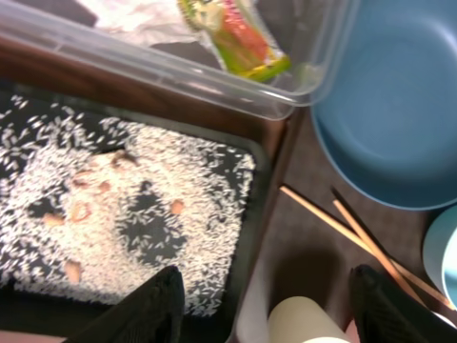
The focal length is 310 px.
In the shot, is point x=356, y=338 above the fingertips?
no
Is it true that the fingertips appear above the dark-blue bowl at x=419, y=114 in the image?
no
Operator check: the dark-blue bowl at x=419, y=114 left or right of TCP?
right
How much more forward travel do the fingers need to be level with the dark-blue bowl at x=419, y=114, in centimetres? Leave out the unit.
23.5
